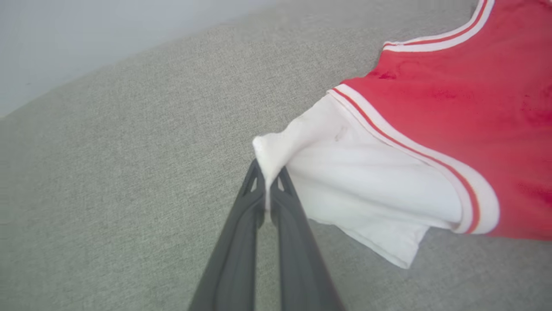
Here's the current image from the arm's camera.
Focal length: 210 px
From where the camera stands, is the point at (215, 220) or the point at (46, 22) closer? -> the point at (215, 220)
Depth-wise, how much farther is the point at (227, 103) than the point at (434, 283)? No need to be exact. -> 72mm
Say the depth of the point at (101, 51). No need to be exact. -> 374mm
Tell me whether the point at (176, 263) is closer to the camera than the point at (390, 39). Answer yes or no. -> yes
